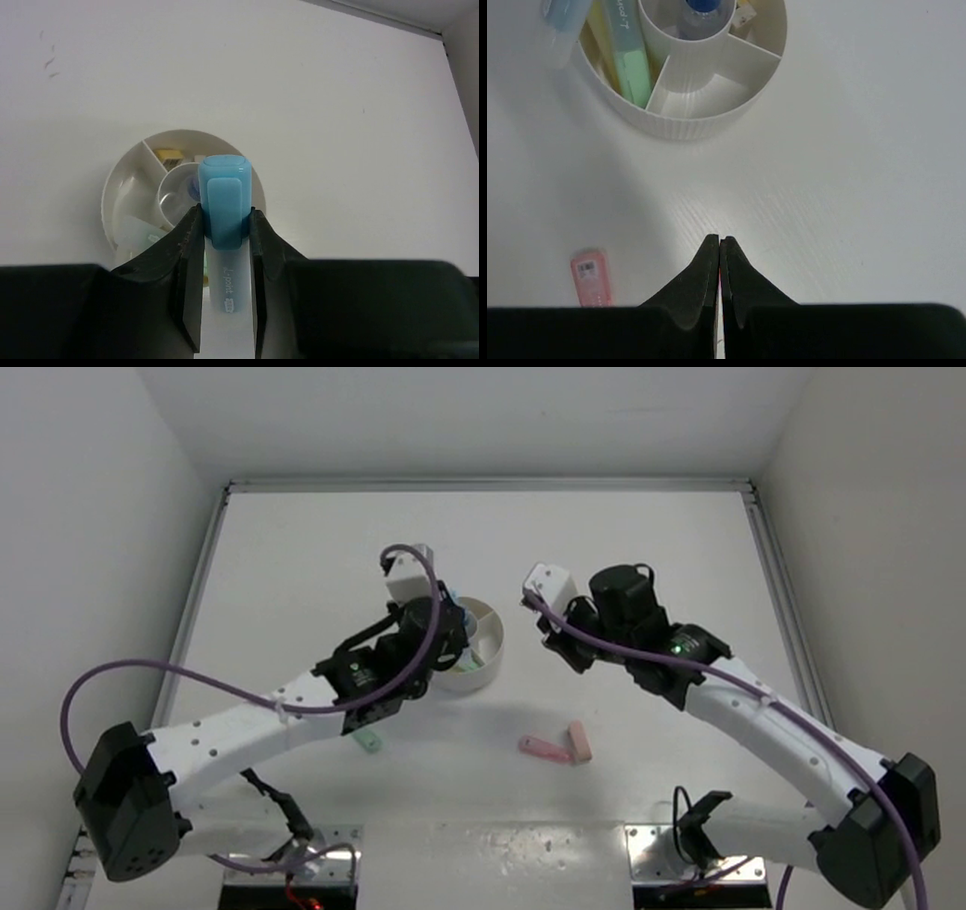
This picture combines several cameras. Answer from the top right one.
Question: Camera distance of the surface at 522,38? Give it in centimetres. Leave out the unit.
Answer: 32.3

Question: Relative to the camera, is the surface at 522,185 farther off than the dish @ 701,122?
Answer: Yes

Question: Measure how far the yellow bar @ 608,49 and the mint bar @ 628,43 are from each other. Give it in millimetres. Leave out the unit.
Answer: 19

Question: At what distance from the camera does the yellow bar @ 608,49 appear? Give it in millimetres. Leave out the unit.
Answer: 243

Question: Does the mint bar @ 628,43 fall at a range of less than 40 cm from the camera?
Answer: Yes

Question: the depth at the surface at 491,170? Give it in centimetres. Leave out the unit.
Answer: 30.6

